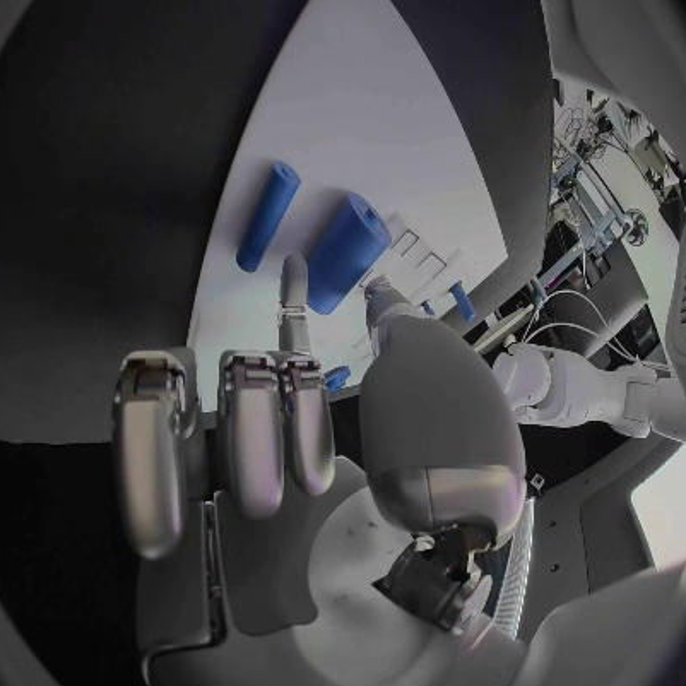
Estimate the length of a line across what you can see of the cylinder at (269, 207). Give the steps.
Physical size: about 4.9 cm
Opposite edges: (239, 268), (289, 168)
Size in the image = sqrt((289 - 239)^2 + (268 - 168)^2) = 112 px
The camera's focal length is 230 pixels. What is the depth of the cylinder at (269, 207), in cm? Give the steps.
Depth = focal length * physical size / size in the image = 230 * 4.9 / 112 = 10.1 cm
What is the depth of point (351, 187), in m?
0.123
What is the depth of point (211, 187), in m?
0.093
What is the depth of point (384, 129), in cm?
10.1
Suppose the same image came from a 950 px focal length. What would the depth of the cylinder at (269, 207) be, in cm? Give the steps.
Depth = focal length * physical size / size in the image = 950 * 4.9 / 112 = 41.6 cm
